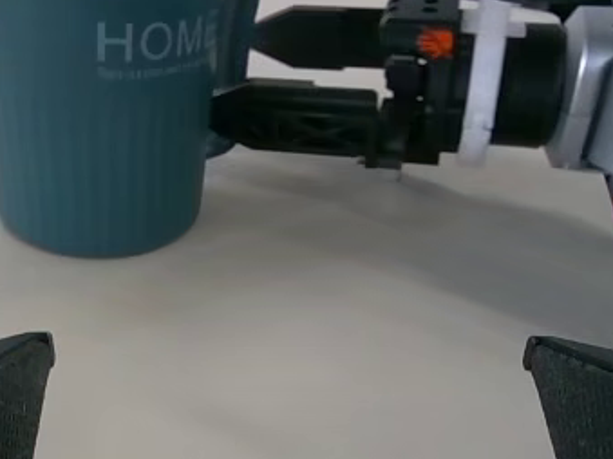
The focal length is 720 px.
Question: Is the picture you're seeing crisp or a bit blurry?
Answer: A bit blurry

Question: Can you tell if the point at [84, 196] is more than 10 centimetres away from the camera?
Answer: Yes.

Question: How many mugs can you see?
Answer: One

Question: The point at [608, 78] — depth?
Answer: That's 25.8 centimetres.

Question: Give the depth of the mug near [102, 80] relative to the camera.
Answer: 19.9 centimetres.

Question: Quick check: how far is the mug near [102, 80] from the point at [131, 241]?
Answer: Roughly 5.5 centimetres in a straight line.

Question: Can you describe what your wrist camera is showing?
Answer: I see a teal mug with white lettering on a pale surface, with another black robotic gripper reaching in from the right toward the mug's handle and the dark tips of my own gripper at the bottom corners.

